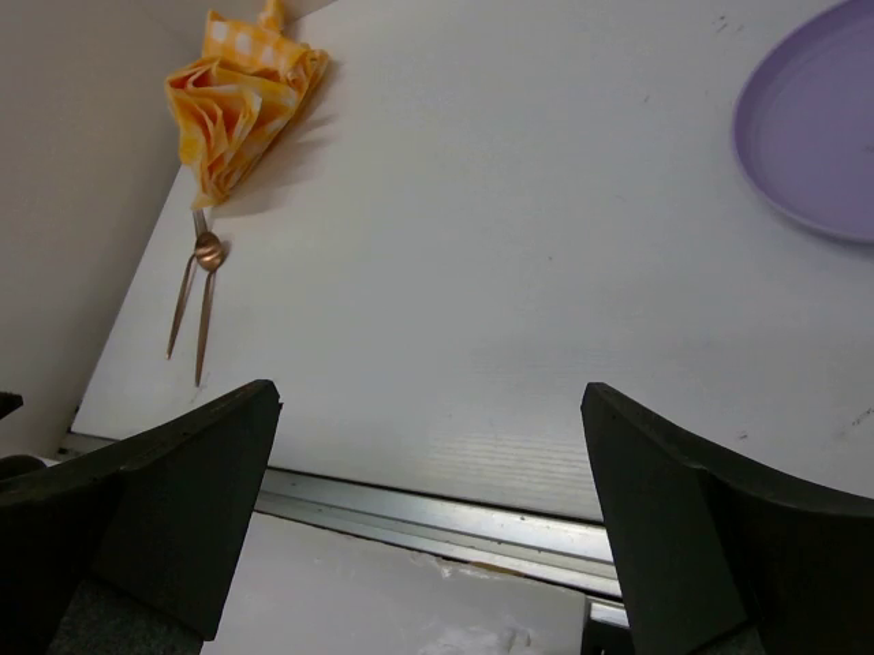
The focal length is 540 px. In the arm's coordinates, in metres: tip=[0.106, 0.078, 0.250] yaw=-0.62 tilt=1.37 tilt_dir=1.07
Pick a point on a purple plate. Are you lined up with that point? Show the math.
Purple plate: pixel (806, 105)
Where the gripper would land if lowered straight down: (642, 503)
Offset right in the picture ≈ 0.153 m
Offset up in the picture ≈ 0.253 m
Picture right, in the arm's axes = (cos(yaw), sin(yaw)) = (cos(-0.62), sin(-0.62)) = (0.814, -0.581)
Picture up, in the arm's axes = (-sin(yaw), cos(yaw)) = (0.581, 0.814)
Move = offset right · picture right + offset up · picture up = 0.153 · (0.814, -0.581) + 0.253 · (0.581, 0.814) = (0.272, 0.117) m
Target = tip + move = (0.106, 0.078) + (0.272, 0.117) = (0.378, 0.195) m
Distance to move = √(0.272² + 0.117²) = 0.296 m
Lined up (within 0.02 m)? 0.296 ≥ 0.02, so no
